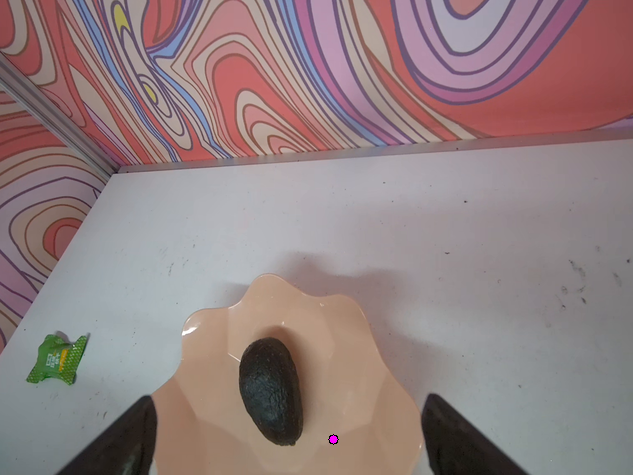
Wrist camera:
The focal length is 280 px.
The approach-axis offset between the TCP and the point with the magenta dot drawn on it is 10.2cm.
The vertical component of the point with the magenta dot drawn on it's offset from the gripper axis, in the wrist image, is 18.5cm down.
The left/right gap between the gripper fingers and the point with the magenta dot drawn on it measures 4.7cm to the right.
